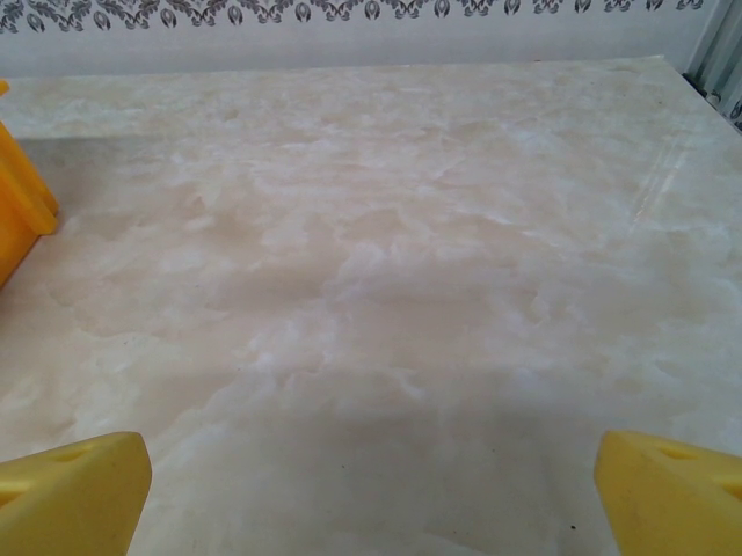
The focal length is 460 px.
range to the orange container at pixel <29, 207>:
24.6 cm.
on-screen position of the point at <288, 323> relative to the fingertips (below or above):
Above.
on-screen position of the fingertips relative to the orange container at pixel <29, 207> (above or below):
Below.
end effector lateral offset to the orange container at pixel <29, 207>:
18.6 cm to the left.
